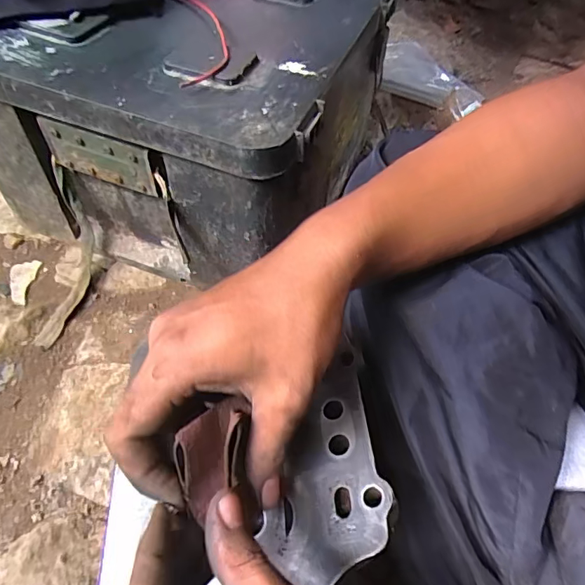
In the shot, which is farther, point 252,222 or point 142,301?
point 142,301

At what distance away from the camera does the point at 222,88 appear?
396 mm

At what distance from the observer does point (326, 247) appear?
0.237 metres

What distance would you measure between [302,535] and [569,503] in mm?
171

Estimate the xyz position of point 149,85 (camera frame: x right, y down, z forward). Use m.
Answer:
(-0.118, -0.172, 0.394)

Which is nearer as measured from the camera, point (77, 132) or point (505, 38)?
point (77, 132)

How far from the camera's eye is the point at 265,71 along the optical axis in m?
0.412

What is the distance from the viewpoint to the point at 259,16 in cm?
47.8

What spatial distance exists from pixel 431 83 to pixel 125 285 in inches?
24.98

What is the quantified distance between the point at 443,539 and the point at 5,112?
49.1 centimetres

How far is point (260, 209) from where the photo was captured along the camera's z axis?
0.408m

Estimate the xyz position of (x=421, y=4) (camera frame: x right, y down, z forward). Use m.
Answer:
(0.298, -0.664, 1.061)

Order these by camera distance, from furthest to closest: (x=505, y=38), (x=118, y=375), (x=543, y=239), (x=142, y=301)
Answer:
(x=505, y=38)
(x=142, y=301)
(x=118, y=375)
(x=543, y=239)

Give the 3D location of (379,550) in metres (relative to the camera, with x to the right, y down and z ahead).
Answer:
(0.046, 0.134, 0.243)

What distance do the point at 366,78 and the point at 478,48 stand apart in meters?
0.548

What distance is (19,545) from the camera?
35.9cm

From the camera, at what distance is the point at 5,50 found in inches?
16.01

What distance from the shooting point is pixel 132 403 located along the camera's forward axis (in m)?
0.219

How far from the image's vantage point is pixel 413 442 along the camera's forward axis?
310 millimetres

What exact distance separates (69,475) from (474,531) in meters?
0.317

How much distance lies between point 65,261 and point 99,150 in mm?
190

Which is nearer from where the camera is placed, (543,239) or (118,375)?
(543,239)

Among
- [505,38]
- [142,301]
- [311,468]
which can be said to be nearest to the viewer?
[311,468]
